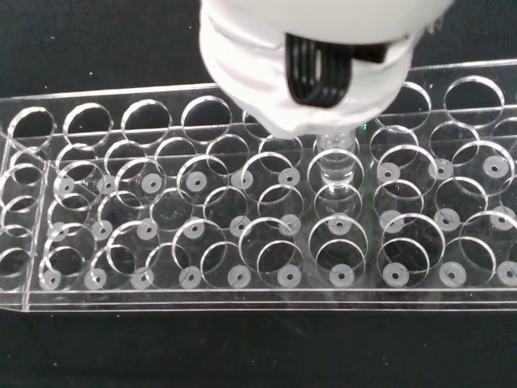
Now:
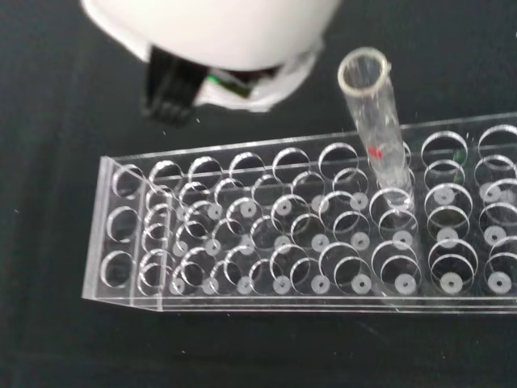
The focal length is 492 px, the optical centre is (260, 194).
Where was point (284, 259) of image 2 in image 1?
[195, 245]
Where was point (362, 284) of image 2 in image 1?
[290, 276]
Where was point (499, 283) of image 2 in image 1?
[451, 274]
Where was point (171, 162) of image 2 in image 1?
[41, 109]
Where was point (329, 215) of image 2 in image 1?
[253, 189]
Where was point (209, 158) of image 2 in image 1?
[95, 105]
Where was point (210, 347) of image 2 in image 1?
[92, 359]
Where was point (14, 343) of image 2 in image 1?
out of view
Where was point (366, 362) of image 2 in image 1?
[292, 372]
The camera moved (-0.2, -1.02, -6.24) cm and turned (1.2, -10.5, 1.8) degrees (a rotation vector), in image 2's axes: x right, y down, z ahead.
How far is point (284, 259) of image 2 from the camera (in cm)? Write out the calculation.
Match in image 1: (195, 245)
Lens distortion: small
Without the rotation = (195, 245) rotated by (-1.2, 10.5, -1.8) degrees = (287, 256)
Disparity in x = 287 - 284 = 3 px, too small to triangulate
Depth by eye ≈ 30.3 cm
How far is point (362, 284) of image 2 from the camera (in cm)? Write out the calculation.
Match in image 1: (290, 276)
Lens distortion: small
Without the rotation = (290, 276) rotated by (-1.2, 10.5, -1.8) degrees = (386, 287)
Disparity in x = 386 - 362 = 24 px
Pixels from centre = 386 - 260 = 126 px
Depth = (focal length × move right - pixels from centre × move ahead) / disparity = (492 × (-0.2) - 126 × (-6.24)) / 24 = (-98.4 - (-786.24)) / 24 = 687.84 / 24 = 28.7 cm
